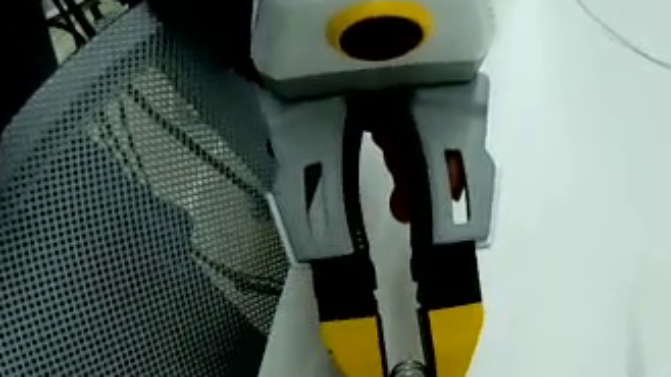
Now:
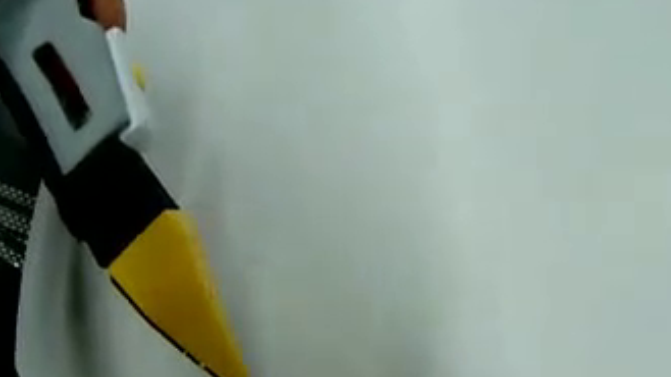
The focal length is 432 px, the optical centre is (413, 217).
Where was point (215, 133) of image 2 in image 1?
hidden
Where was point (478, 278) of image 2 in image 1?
[662, 307]
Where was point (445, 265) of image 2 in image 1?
[644, 297]
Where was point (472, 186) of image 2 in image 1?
[657, 252]
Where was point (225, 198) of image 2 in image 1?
[503, 236]
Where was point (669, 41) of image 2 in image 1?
out of view
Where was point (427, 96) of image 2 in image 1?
[628, 192]
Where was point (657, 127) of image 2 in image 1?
out of view
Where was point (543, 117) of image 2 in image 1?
out of view
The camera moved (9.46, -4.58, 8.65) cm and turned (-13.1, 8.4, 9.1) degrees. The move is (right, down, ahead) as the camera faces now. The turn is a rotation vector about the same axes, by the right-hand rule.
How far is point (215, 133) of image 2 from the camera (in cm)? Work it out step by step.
Match in image 1: hidden, so can't triangulate
Depth by eye ≈ 18.5 cm
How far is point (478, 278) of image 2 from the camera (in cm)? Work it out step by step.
Match in image 1: (662, 307)
Lens distortion: too large to triangulate
Depth by eye ≈ 16.6 cm
